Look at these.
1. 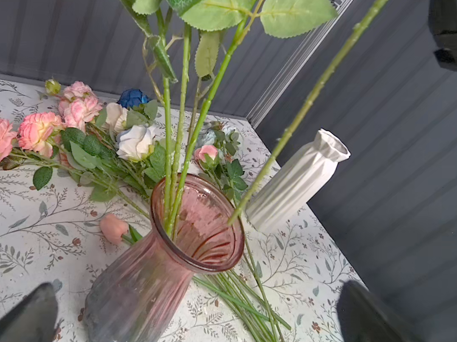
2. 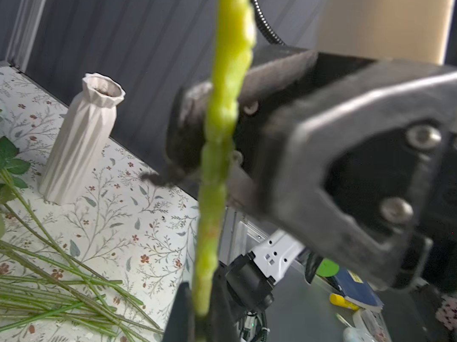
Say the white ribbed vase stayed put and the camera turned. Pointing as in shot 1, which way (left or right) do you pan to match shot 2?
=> right
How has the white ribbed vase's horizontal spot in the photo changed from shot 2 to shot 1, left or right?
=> right
